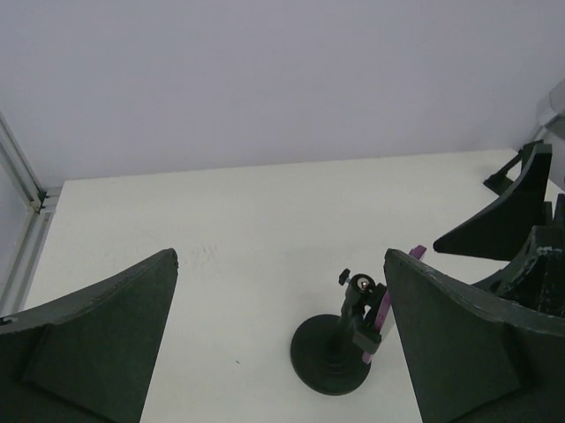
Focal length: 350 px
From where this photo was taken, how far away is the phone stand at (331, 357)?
I'd estimate 46.3 cm.
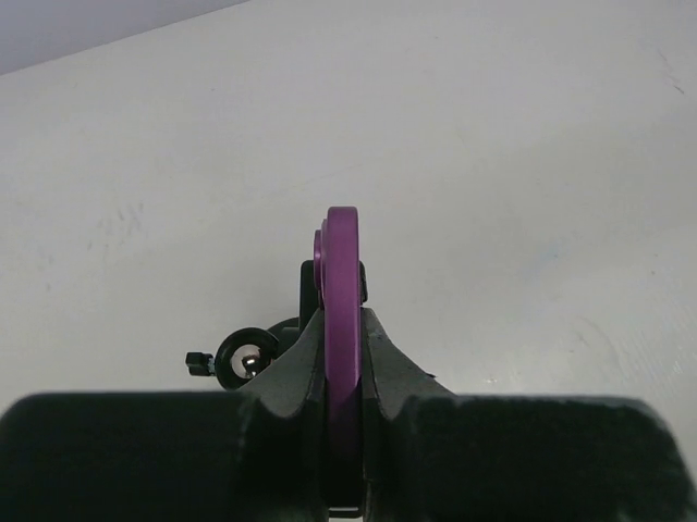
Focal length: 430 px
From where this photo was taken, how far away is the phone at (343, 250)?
I'd estimate 10.1 cm.
